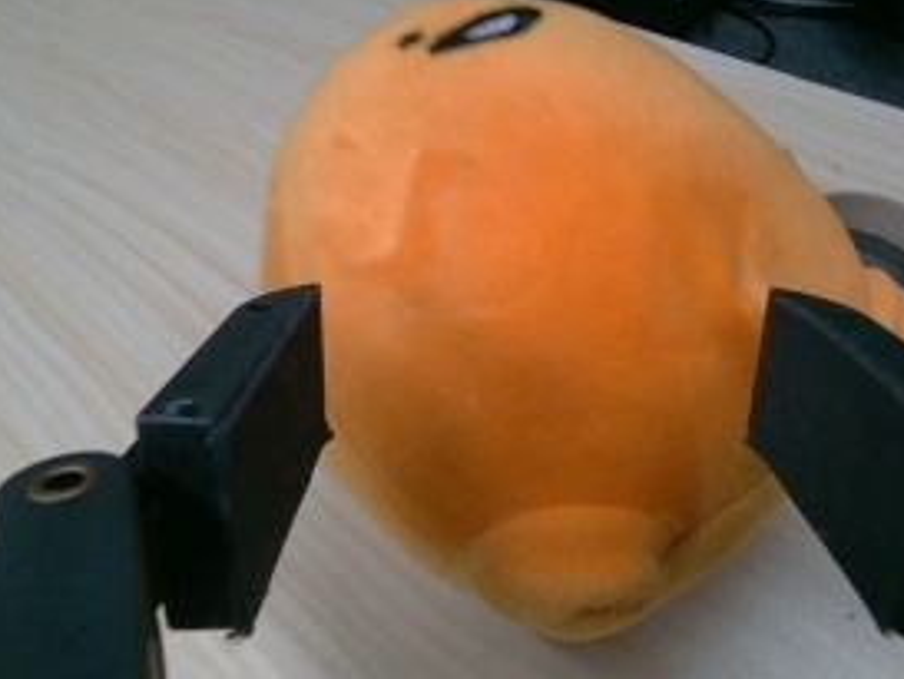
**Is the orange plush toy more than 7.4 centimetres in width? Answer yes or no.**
yes

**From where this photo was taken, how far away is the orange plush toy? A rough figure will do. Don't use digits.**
twelve centimetres

